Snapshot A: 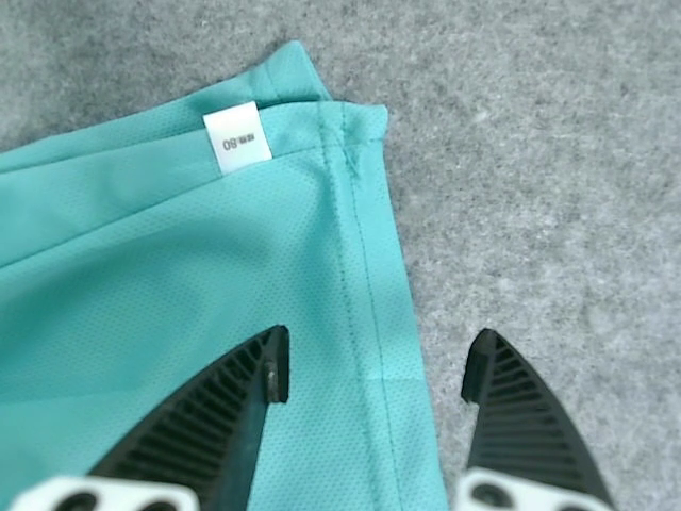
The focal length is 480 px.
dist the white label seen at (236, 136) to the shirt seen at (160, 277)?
5.1 cm
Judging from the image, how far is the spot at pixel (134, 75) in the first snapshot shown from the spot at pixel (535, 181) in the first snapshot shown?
13.5 cm
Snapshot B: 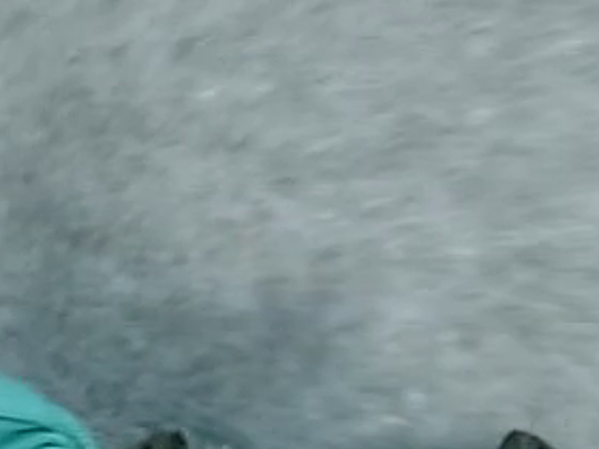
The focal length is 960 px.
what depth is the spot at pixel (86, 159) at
24.4 cm
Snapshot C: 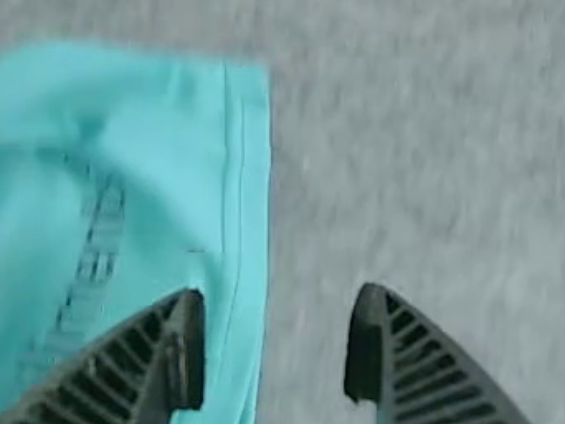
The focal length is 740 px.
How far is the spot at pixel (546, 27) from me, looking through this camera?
36.3 cm
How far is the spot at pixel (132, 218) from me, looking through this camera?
27.6 cm
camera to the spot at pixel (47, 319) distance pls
25.3 cm
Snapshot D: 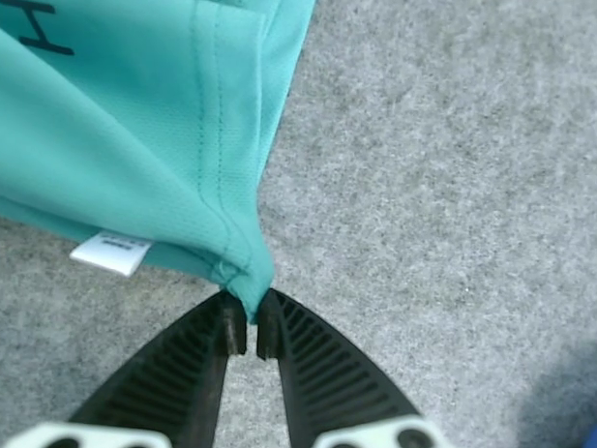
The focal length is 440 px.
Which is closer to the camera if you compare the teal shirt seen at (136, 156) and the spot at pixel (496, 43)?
the teal shirt seen at (136, 156)
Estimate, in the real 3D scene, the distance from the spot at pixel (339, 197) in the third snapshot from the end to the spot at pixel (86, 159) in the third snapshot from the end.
6.5 cm
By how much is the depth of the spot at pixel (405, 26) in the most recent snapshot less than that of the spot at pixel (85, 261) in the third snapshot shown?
11.7 cm
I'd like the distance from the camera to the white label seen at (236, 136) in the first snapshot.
15.5 cm
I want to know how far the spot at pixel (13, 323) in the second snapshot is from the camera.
22.4 cm
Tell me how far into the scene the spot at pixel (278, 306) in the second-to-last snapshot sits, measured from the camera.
27.1 cm
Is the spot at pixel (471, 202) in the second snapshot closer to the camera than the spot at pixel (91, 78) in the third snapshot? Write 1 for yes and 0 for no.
1
